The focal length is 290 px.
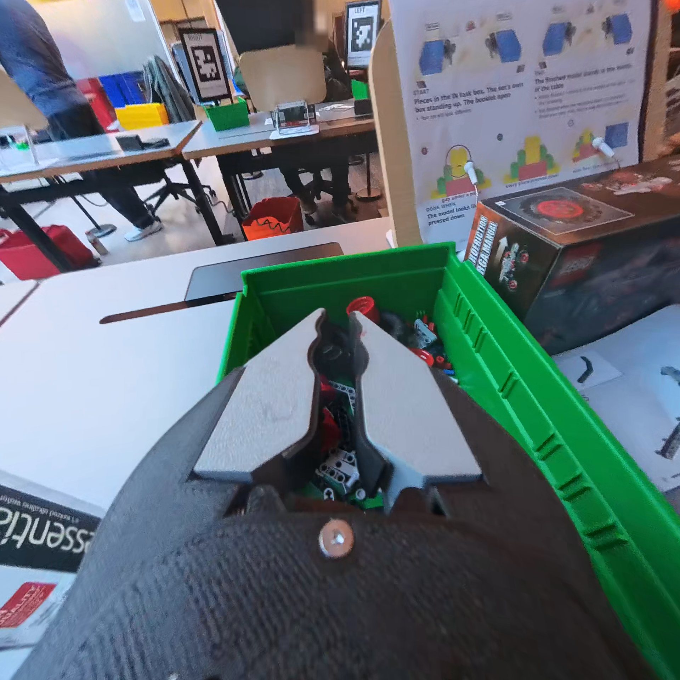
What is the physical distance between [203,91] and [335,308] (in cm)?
218.0

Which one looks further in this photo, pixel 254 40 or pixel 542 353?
pixel 254 40

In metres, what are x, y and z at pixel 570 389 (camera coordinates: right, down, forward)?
(0.130, 0.028, 0.161)

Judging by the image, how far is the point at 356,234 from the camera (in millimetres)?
520

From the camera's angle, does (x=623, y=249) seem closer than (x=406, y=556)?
No

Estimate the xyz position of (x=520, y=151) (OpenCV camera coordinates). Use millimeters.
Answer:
(192, -201, 304)

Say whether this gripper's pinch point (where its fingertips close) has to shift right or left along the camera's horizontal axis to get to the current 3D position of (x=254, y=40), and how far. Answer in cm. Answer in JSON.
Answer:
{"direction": "left", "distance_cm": 32.7}

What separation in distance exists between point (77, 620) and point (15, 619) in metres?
0.18

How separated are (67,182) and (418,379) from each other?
6.553 feet

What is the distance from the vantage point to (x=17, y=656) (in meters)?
0.18

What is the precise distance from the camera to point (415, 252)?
0.920ft

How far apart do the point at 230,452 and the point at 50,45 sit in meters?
3.00

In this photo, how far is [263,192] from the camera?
9.302 ft

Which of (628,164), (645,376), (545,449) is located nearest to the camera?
(545,449)

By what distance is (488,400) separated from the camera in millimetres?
233

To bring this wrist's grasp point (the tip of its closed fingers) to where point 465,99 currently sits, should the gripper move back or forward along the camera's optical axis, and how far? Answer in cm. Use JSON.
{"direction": "forward", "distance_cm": 12.7}

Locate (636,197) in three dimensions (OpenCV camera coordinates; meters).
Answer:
(0.236, -0.114, 0.227)

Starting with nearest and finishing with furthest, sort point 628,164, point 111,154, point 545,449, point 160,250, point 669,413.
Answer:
point 545,449 → point 669,413 → point 628,164 → point 111,154 → point 160,250

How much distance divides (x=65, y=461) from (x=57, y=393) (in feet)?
0.34

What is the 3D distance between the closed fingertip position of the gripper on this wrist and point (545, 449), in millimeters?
157

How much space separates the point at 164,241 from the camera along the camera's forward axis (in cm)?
232.3

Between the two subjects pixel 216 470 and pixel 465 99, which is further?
pixel 465 99

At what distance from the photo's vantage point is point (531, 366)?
18.7cm

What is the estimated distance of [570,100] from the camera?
0.30 meters

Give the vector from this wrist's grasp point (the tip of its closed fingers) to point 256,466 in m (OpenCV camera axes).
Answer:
(-0.019, 0.044, -0.087)

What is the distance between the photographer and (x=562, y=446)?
0.545ft

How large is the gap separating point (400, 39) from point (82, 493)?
0.49m
